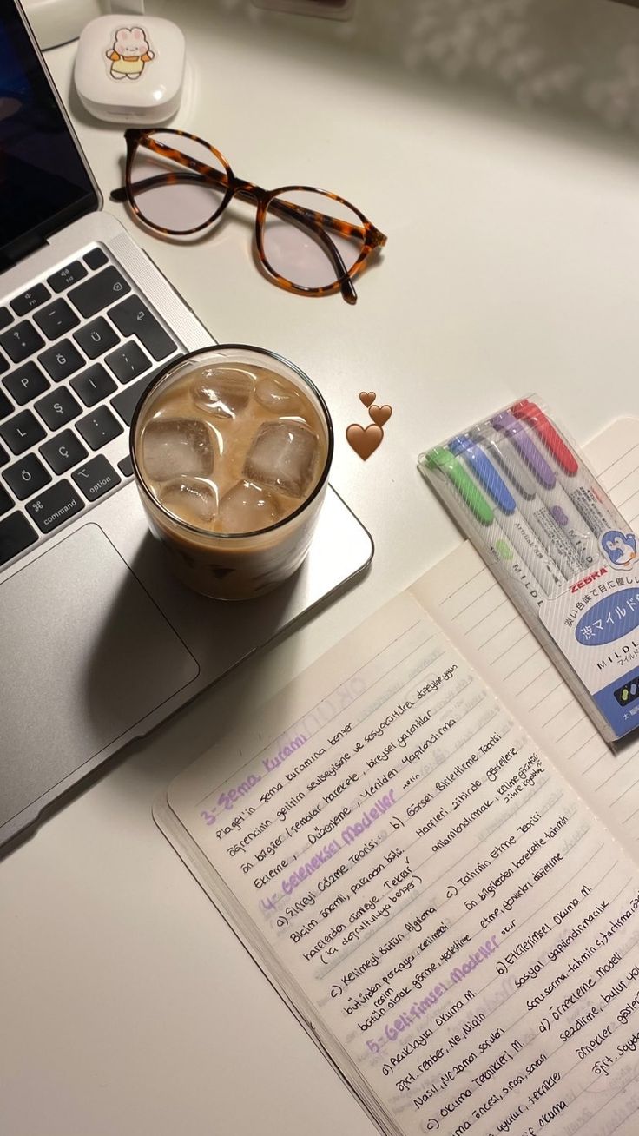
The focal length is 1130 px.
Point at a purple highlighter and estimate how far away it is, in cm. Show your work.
Position in the image: (553, 498)
Edges: (504, 410), (586, 567)
Size in pixels = √((586 - 504)² + (567 - 410)²) = 177 px
True size ≈ 8.1 cm
Distance from the camera = focal length · true size / size in pixels = 1130 · 8.1 / 177 = 51.7 cm
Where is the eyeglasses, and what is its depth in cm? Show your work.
Position in the image: (283, 216)
Edges: (126, 159), (366, 261)
Size in pixels = √((366 - 126)² + (261 - 159)²) = 261 px
True size ≈ 13.0 cm
Distance from the camera = focal length · true size / size in pixels = 1130 · 13.0 / 261 = 56.3 cm
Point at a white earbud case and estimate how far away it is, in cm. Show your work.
Position in the image: (130, 69)
Edges: (98, 17), (165, 121)
Size in pixels = √((165 - 98)² + (121 - 17)²) = 124 px
True size ≈ 6.1 cm
Distance from the camera = focal length · true size / size in pixels = 1130 · 6.1 / 124 = 55.6 cm
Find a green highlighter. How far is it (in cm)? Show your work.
Position in the image: (470, 500)
Edges: (434, 449), (513, 559)
Size in pixels = √((513 - 434)² + (559 - 449)²) = 135 px
True size ≈ 6.2 cm
Distance from the camera = focal length · true size / size in pixels = 1130 · 6.2 / 135 = 51.9 cm
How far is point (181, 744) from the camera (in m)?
0.498
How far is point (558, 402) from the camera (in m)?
0.543
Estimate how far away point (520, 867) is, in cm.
48.8
